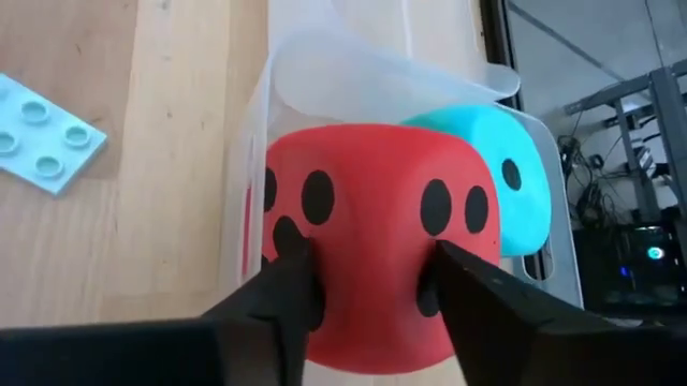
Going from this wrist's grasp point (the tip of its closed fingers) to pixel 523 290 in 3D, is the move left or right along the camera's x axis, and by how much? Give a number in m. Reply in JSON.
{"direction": "right", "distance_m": 0.027}

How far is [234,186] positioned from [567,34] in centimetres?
323.5

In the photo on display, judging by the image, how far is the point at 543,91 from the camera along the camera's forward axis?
7.434 feet

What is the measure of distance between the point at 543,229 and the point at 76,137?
0.763 feet

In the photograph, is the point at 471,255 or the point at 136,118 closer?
the point at 471,255

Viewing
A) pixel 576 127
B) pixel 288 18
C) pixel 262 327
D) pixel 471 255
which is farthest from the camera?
pixel 576 127

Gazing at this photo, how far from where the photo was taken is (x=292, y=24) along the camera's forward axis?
230 mm

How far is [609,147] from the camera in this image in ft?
8.45

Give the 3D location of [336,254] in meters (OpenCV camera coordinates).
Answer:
(-0.002, 0.017, 0.096)

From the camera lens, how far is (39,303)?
0.14 meters

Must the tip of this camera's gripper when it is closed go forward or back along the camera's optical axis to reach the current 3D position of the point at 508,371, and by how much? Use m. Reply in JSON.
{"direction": "back", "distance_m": 0.042}

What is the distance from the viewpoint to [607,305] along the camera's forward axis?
1929mm

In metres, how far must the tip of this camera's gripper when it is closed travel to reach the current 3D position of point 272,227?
0.04

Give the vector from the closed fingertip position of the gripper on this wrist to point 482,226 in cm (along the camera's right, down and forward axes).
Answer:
(3.6, -0.8, 0.8)

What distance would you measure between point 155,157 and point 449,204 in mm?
143

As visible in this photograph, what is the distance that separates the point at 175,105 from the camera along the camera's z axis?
0.594 ft

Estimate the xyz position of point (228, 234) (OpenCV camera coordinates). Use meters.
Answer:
(-0.061, 0.021, 0.181)

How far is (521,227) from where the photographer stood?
0.18 meters

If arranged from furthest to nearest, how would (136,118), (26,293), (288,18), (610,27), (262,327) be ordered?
(610,27)
(288,18)
(136,118)
(26,293)
(262,327)

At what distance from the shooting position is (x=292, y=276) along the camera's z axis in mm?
79

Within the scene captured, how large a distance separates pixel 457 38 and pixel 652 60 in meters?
4.61

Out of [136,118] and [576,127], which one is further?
[576,127]

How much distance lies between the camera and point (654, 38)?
358.1cm

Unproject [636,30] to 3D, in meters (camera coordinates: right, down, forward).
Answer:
(2.953, -1.669, 3.491)

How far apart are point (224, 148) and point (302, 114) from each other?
0.179 feet

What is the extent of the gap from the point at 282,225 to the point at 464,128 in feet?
0.36
